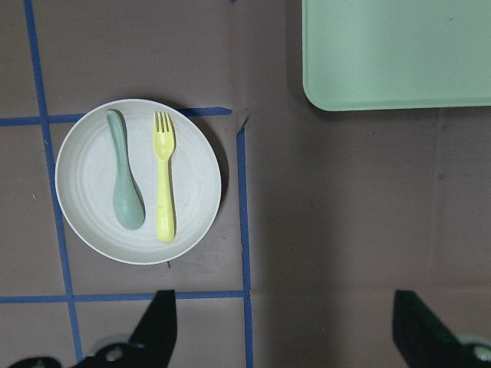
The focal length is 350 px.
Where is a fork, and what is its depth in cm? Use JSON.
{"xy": [164, 138], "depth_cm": 44.2}
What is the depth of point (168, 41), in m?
0.432
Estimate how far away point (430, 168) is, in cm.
45.6
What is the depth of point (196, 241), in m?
0.457
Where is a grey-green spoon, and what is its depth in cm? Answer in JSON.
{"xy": [126, 201], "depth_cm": 46.5}
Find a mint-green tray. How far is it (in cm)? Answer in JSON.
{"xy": [377, 54], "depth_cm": 42.9}
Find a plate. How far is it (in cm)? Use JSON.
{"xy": [86, 162], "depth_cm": 45.6}
